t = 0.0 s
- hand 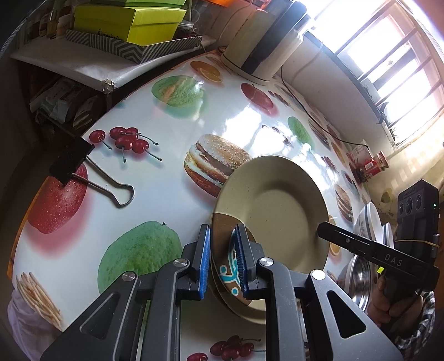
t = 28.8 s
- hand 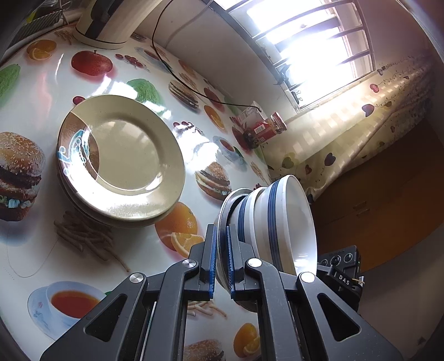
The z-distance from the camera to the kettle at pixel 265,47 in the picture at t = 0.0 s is 22.3 cm.
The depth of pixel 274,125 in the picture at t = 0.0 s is 29.1 cm.
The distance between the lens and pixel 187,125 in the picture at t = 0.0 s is 19.6 cm.
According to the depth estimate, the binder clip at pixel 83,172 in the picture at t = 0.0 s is 12.0 cm from the camera.
